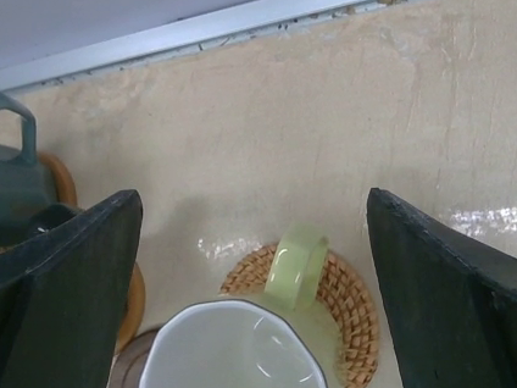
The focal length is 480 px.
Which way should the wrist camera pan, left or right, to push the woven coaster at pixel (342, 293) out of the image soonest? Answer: left
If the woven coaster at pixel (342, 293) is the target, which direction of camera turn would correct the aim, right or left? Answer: right
